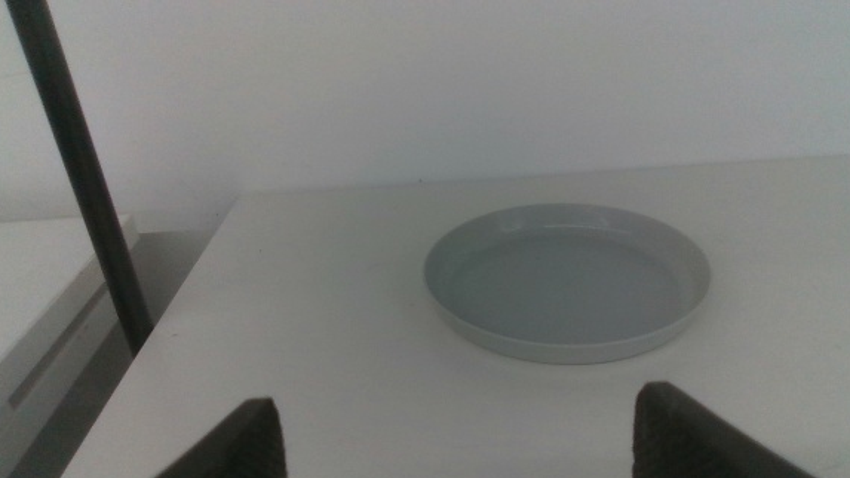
Q: Find the left/right offset of the dark pole located at (80, 164) relative to the tips of the gripper. Round it.
A: 8 inches to the left.
Q: Tell me the distance from the viewpoint to the dark pole located at (80, 164). Round it.
A: 16 inches.
